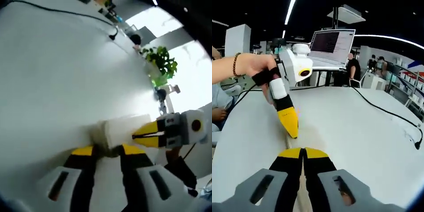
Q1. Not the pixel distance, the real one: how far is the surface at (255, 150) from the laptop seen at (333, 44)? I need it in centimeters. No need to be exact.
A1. 60

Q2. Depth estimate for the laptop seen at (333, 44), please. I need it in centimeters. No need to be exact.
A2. 46

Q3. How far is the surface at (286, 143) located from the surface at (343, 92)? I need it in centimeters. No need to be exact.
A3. 38

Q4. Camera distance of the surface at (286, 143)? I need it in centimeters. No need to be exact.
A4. 17

